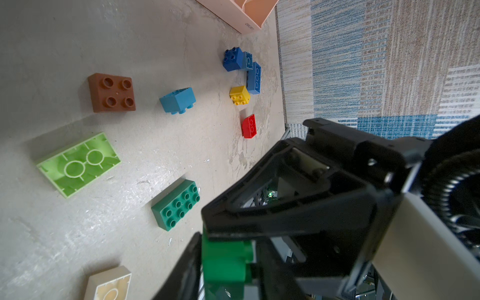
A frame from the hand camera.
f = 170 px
the dark green lego brick near (225, 259) depth from viewpoint: 7.9 cm
hand lateral shift for the lime brick near (78, 164): 12.4 cm left
the lime brick near (78, 164) approach depth from the gripper tips: 5.2 cm
